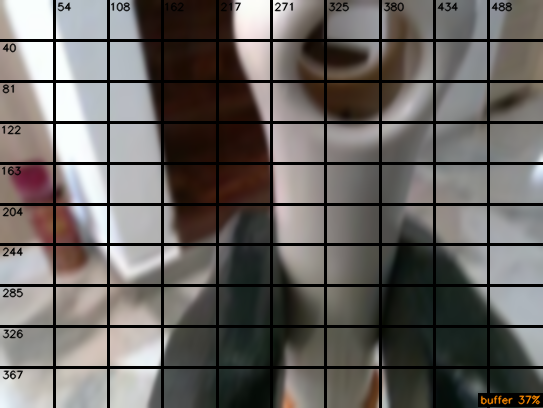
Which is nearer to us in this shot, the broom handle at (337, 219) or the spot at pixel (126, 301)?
The broom handle at (337, 219)
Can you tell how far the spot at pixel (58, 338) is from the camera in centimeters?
105 centimetres
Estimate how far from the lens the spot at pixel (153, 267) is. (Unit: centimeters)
111 centimetres
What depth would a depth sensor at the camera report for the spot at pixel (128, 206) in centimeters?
101 centimetres
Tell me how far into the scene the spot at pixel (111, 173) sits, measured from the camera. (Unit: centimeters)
96 centimetres
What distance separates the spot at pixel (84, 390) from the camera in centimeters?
93 centimetres
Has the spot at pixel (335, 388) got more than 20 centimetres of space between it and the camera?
No
